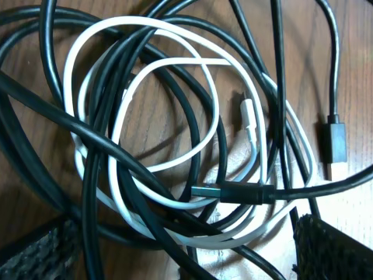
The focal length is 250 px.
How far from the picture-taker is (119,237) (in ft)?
0.366

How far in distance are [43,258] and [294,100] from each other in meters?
0.163

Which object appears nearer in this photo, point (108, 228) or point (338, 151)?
point (108, 228)

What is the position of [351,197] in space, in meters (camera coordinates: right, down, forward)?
(0.118, 0.042, 0.177)

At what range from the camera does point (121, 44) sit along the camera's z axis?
116 mm

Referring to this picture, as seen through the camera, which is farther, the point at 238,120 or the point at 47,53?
the point at 238,120

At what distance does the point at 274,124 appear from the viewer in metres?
0.159

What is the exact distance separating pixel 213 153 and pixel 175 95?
40 mm

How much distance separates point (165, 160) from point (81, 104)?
0.166 ft

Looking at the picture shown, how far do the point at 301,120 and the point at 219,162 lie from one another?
7.1 cm

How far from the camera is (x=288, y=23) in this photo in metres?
0.177

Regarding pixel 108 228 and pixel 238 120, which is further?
pixel 238 120

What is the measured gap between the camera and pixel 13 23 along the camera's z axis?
0.120m

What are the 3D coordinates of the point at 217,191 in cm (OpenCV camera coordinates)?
(1.4, 2.4, 11.8)

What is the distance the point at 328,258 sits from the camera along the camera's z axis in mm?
75

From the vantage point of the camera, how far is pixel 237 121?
0.154 m

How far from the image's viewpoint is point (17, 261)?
0.063 m
